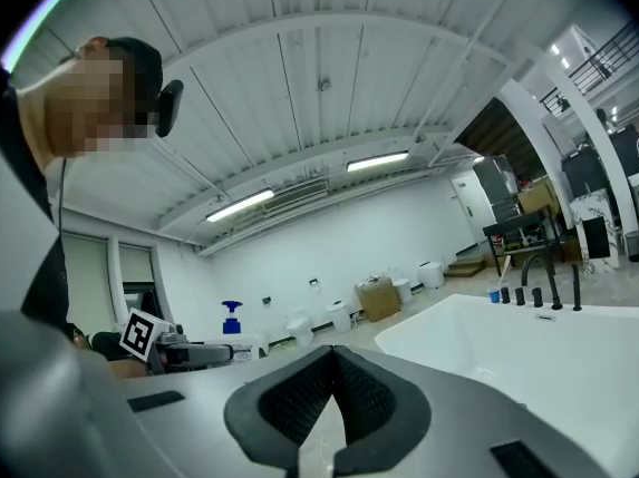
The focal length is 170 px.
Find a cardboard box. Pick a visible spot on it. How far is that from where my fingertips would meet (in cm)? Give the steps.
Where the fingertips would meet: at (321, 342), depth ≈ 10.7 cm
Cardboard box: at (378, 296), depth ≈ 287.8 cm
Ahead = object depth - fingertip depth = 287.8 - 10.7 = 277.1 cm
Right of the fingertips ≈ 82.7 cm
Down from the fingertips ≈ 54.5 cm
Total distance = sqrt(ahead^2 + right^2 + down^2) = sqrt(277.1^2 + 82.7^2 + 54.5^2) = 294.3 cm
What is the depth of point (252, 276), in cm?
370.4
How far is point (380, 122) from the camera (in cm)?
204.7
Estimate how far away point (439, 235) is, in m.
3.774
